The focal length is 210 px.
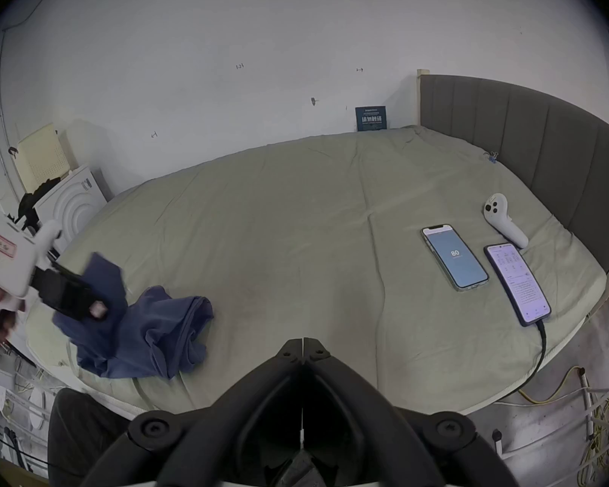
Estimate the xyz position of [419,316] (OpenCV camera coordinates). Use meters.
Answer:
(0.155, 0.098, 0.252)

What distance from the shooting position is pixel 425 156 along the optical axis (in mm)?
597

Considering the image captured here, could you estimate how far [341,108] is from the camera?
102.8 centimetres

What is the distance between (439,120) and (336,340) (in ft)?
3.440

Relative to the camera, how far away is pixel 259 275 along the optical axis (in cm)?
35.2

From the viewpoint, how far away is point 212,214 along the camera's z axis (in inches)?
21.19

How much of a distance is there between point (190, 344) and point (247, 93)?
119.5 centimetres

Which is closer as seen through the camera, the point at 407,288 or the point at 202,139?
the point at 407,288

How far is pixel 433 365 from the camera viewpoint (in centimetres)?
20.0

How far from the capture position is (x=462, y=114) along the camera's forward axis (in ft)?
1.950

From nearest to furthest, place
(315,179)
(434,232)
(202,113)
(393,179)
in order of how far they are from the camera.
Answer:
(434,232) < (393,179) < (315,179) < (202,113)

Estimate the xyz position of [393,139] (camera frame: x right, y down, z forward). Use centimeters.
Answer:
(37.1, -43.6, 78.2)

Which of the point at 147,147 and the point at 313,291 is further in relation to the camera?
the point at 147,147

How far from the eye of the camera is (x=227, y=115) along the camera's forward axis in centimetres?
101.9

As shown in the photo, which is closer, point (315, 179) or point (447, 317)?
point (447, 317)

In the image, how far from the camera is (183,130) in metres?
1.040

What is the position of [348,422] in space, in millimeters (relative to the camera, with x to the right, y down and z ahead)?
(14, 54, 49)

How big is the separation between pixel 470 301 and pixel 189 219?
65.9 cm

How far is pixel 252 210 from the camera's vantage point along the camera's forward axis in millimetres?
514

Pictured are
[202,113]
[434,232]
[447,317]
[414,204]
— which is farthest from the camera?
[202,113]

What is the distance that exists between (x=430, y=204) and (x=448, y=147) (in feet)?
1.368

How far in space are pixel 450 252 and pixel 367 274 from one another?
159 mm

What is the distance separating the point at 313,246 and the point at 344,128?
999 mm
